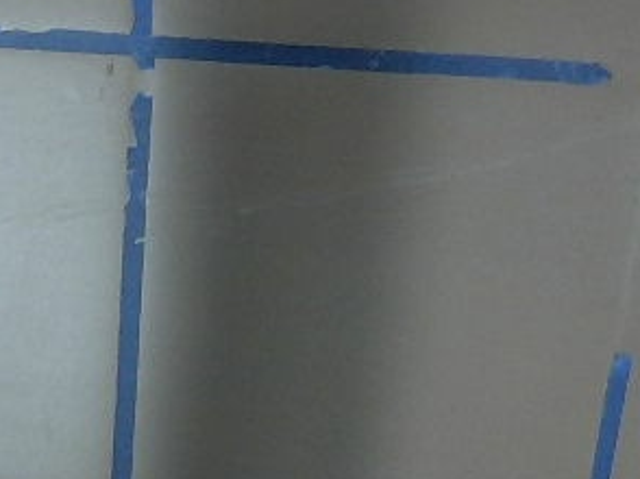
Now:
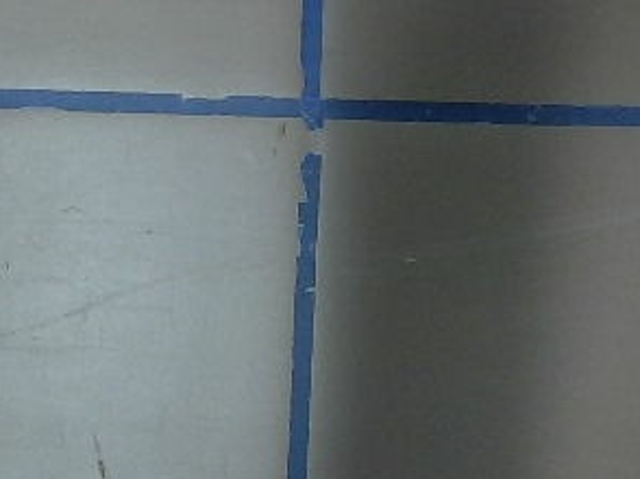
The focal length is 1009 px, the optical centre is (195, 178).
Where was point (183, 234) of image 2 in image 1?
[1, 178]
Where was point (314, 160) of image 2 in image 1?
[144, 101]
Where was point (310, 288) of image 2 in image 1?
[139, 238]
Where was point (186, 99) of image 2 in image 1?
[3, 30]
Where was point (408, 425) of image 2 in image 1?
[239, 382]
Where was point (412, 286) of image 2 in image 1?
[246, 238]
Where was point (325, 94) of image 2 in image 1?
[156, 31]
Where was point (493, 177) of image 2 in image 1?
[333, 125]
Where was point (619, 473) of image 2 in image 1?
[450, 430]
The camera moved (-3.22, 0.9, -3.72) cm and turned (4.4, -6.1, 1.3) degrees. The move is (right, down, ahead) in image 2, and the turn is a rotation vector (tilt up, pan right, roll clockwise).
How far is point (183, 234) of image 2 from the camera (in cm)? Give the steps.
Match in image 1: (1, 178)
Lens distortion: small
With the camera's turn undone = (1, 178) rotated by (-4.4, 6.1, -1.3) degrees = (111, 258)
Shift in x = 111 - 183 = -72 px
Pixels from centre = 111 - 195 = -84 px
Depth = (focal length · move right - pixels from centre · move ahead) / shift = (1009 · (-3.22) - (-84) · (-3.72)) / (-72) = (-3248.98 - 312.48) / (-72) = -3561.46 / (-72) = 49.5 cm
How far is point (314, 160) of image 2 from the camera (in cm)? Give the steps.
Match in image 1: (144, 101)
Lens distortion: small
With the camera's turn undone = (144, 101) rotated by (-4.4, 6.1, -1.3) degrees = (251, 179)
Shift in x = 251 - 314 = -63 px
Pixels from centre = 251 - 195 = 56 px
Depth = (focal length · move right - pixels from centre · move ahead) / shift = (1009 · (-3.22) - 56 · (-3.72)) / (-63) = (-3248.98 - (-208.32)) / (-63) = -3040.66 / (-63) = 48.3 cm
